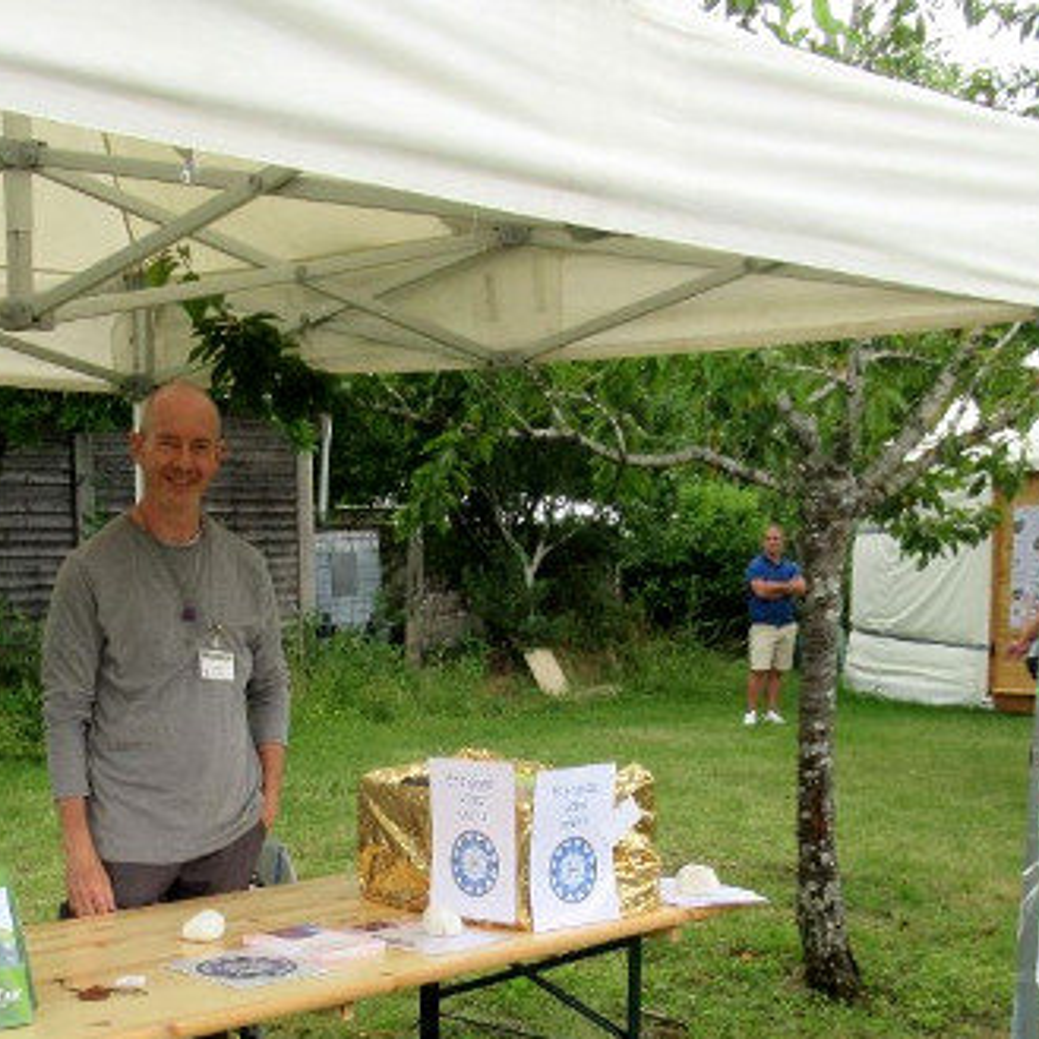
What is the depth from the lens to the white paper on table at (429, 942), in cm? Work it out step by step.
Edge pixels: (368, 931), (501, 942)
True size parallel to the image plane ≈ 24.2 cm
Size in pixels = √((501 - 368)² + (942 - 931)²) = 133 px
Focal length ≈ 1590 px
Depth = focal length × true size / size in pixels = 1590 × 24.2 / 133 = 289.3 cm
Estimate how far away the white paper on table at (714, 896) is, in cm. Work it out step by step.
Edge pixels: (658, 890), (768, 902)
True size parallel to the image plane ≈ 22.6 cm
Size in pixels = √((768 - 658)² + (902 - 890)²) = 111 px
Depth = focal length × true size / size in pixels = 1590 × 22.6 / 111 = 323.7 cm
